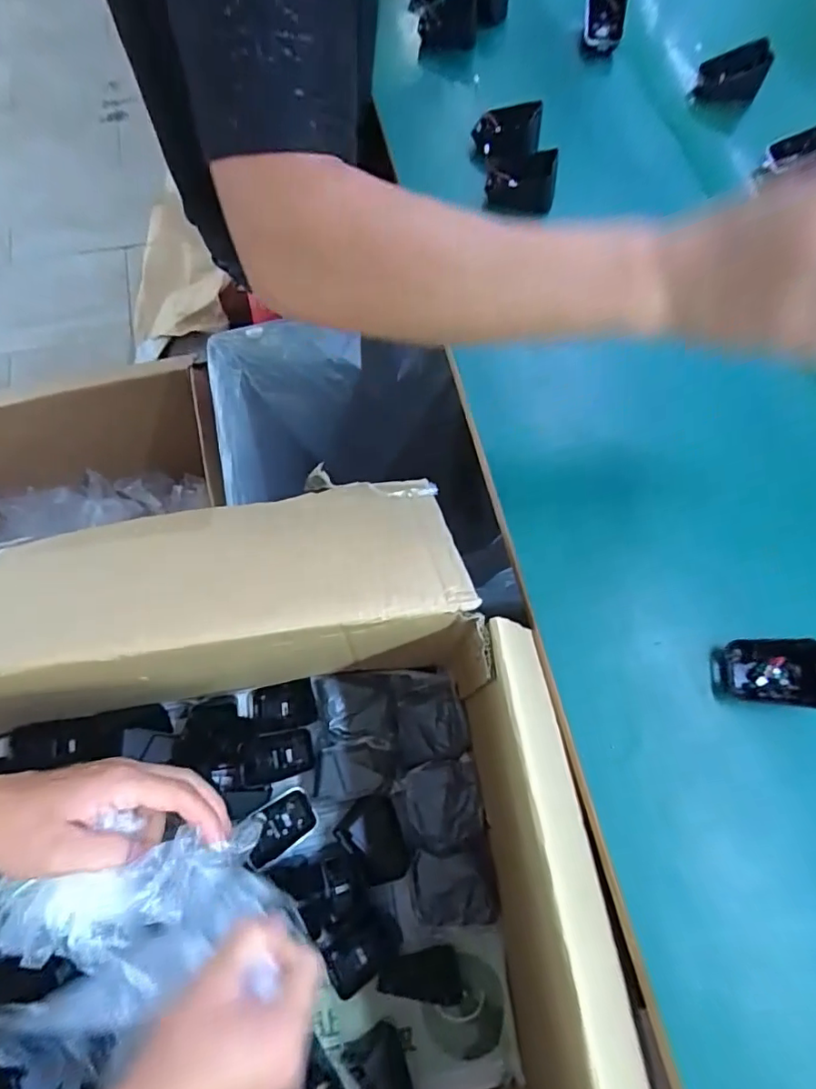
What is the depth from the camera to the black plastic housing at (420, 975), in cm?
47.0
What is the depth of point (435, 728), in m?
0.498
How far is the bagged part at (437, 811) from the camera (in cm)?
49.7
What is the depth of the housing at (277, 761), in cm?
52.6
